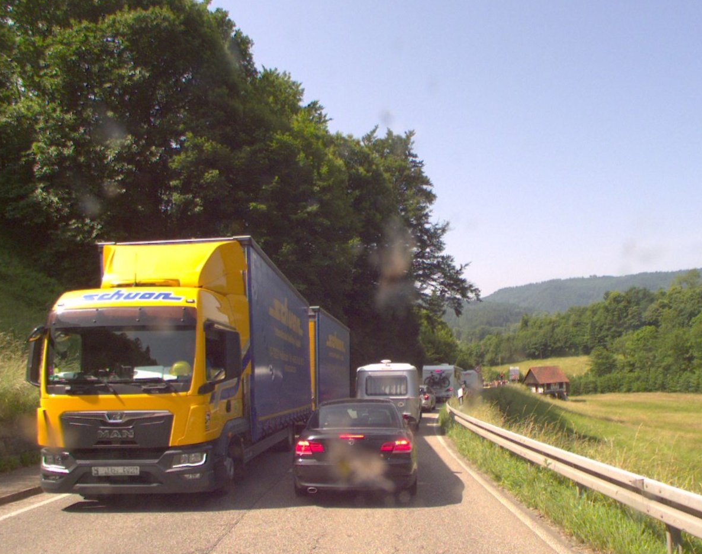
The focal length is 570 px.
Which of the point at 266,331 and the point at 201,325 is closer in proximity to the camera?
the point at 201,325

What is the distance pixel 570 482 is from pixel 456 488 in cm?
205

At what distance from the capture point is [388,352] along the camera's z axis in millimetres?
54112

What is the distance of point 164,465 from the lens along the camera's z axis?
7359mm

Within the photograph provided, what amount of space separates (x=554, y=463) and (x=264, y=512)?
12.0 ft

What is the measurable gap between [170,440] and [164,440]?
0.12m

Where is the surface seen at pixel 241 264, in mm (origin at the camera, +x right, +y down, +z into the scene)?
(-1859, -173, 9941)

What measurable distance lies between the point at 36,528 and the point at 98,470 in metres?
1.29

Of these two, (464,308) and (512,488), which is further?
(464,308)

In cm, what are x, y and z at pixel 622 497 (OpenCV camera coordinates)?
(240, 191, 479)

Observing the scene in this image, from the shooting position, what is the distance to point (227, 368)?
879 cm

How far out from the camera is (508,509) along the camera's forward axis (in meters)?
6.60

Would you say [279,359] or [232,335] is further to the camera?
[279,359]

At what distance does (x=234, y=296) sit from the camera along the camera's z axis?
9762 millimetres

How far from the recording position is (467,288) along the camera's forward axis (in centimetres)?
7086

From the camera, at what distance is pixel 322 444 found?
7138 mm

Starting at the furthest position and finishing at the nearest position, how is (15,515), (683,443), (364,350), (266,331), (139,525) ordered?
1. (683,443)
2. (364,350)
3. (266,331)
4. (15,515)
5. (139,525)

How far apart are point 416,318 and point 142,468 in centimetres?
6490

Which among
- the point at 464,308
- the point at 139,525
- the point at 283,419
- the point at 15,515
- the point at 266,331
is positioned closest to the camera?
the point at 139,525

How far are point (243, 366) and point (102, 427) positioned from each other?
2.05 m

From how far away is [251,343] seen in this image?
978cm

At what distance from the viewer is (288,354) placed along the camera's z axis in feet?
42.5

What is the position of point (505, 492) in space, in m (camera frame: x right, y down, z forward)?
(2.19, 3.00, 7.72)
